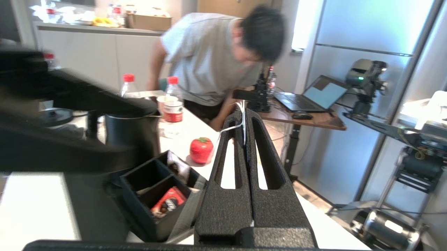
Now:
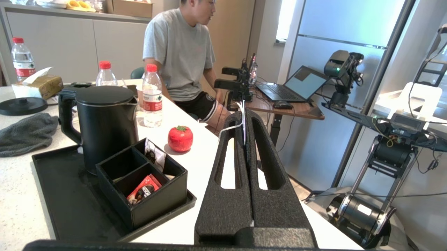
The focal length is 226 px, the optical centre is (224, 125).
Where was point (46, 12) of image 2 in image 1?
[74, 28]
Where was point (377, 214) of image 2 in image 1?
[408, 232]
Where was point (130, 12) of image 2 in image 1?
[150, 26]
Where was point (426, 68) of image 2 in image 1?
out of view
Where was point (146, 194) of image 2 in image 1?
[170, 207]
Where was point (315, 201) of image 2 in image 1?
[337, 215]
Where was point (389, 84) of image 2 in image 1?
[415, 93]
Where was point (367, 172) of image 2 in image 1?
[394, 185]
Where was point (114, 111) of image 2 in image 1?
[139, 123]
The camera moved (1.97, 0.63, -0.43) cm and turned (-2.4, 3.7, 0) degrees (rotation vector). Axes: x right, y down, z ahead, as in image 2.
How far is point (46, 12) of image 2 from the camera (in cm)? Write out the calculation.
In image 1: (74, 28)
Lens distortion: small
With the camera's turn undone = (74, 28) rotated by (2.4, -3.7, 0) degrees = (49, 12)
Parallax in x = 49 - 46 = 3 px, too small to triangulate
Estimated depth ≈ 172.1 cm
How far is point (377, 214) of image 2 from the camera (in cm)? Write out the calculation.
In image 1: (408, 232)
Lens distortion: small
With the camera's turn undone = (408, 232) rotated by (2.4, -3.7, 0) degrees = (382, 216)
Parallax in x = 382 - 377 = 5 px, too small to triangulate
Estimated depth ≈ 97.4 cm
